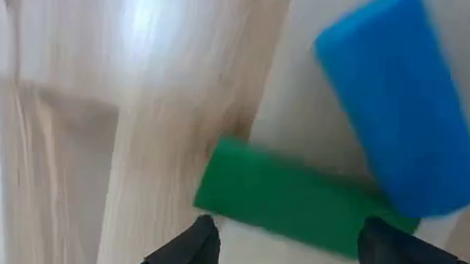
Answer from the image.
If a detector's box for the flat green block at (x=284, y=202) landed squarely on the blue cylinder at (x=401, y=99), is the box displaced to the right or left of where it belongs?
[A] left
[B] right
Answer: B
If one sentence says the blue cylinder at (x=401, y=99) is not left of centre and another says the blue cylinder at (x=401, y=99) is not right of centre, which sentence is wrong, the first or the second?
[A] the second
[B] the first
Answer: A
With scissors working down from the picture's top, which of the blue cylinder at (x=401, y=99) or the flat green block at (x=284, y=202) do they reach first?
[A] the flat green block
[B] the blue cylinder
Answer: B
